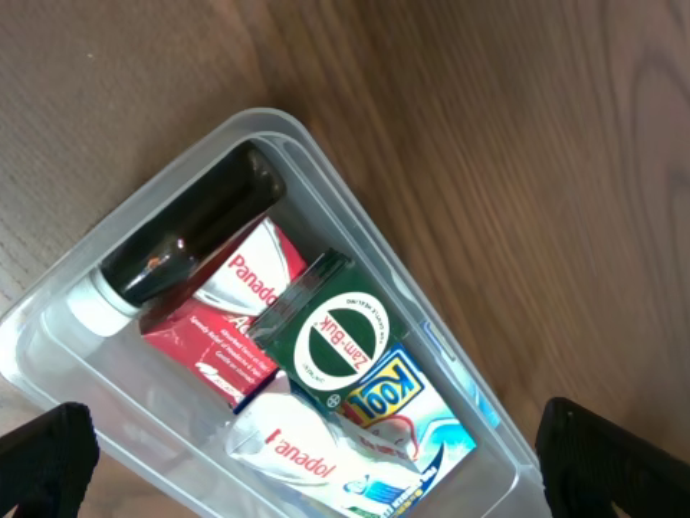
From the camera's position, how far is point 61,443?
80 millimetres

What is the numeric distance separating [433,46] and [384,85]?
38 millimetres

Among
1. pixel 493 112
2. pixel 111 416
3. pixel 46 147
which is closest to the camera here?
pixel 46 147

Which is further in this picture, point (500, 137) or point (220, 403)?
point (500, 137)

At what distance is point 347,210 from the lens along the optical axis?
0.18 metres

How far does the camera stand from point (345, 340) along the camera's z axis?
233 mm

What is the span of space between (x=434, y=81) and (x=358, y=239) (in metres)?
0.13

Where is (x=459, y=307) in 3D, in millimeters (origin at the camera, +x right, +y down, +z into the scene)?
(83, 35, 352)

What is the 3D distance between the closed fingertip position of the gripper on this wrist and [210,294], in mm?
140

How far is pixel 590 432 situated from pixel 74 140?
23.6 centimetres

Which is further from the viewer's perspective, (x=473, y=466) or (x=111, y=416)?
(x=473, y=466)

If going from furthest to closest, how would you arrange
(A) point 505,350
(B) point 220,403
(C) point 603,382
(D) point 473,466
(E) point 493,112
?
(C) point 603,382, (D) point 473,466, (A) point 505,350, (E) point 493,112, (B) point 220,403

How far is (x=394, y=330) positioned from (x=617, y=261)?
10.04 inches

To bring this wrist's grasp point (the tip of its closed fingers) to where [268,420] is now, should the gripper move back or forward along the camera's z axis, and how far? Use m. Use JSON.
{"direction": "forward", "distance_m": 0.149}

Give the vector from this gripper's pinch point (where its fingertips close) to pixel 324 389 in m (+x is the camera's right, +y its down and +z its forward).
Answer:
(-0.002, 0.033, 0.144)

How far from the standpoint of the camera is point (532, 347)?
0.40 meters

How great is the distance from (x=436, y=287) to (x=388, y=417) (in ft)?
0.31

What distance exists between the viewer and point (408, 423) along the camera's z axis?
32.2cm

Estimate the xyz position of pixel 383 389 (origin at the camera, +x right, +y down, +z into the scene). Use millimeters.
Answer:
(24, 84, 303)

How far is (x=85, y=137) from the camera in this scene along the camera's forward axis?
0.22 m

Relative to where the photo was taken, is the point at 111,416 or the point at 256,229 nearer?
the point at 256,229

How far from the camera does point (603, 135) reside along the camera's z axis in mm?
357

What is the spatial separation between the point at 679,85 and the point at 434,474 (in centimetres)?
34.5

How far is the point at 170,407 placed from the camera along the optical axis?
279 millimetres

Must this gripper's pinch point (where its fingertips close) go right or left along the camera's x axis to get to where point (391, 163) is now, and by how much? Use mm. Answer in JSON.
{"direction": "right", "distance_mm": 37}

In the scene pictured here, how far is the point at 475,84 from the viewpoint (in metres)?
0.30

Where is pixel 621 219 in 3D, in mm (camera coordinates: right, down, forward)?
(222, -32, 394)
